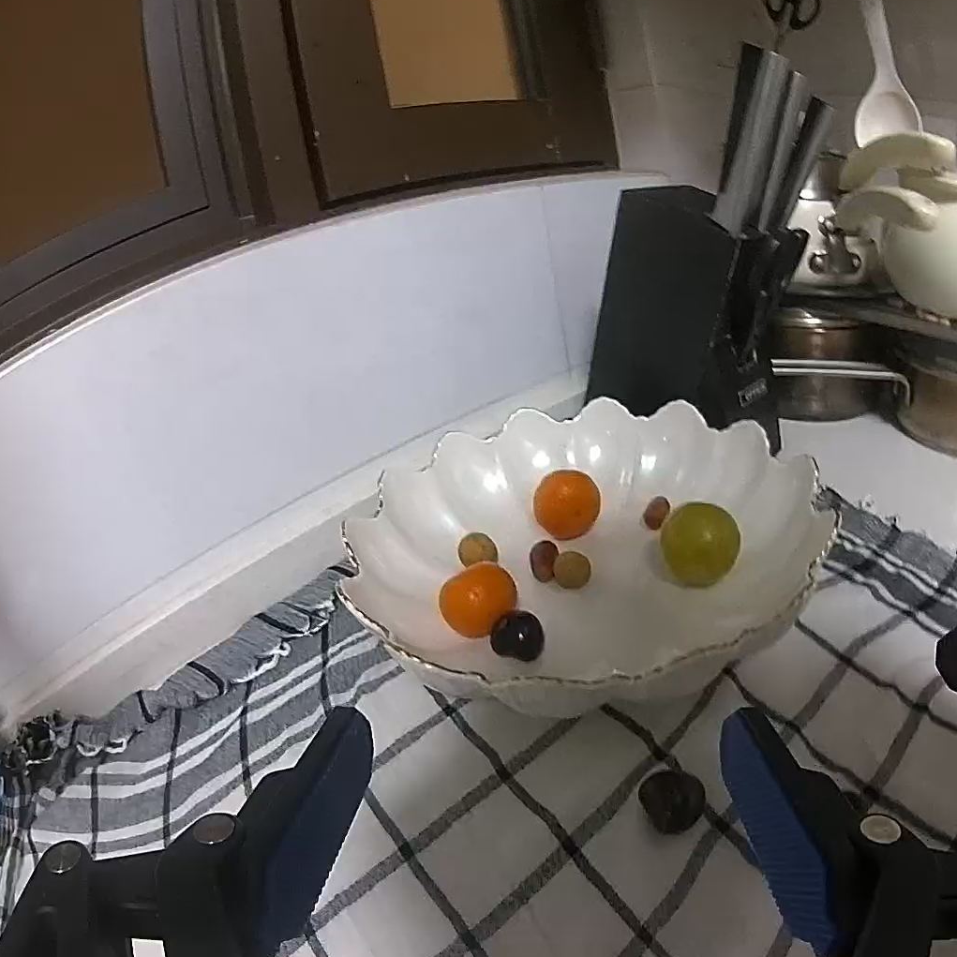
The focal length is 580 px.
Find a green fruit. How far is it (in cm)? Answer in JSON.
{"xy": [700, 543], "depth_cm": 31.9}
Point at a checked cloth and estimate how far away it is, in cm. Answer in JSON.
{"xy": [459, 864], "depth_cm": 22.9}
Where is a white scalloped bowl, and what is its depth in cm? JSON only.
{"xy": [450, 471], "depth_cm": 41.5}
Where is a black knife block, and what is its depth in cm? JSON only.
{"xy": [694, 311], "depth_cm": 37.3}
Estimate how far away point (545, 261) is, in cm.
46.7
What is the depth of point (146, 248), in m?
0.35
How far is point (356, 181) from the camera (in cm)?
38.3
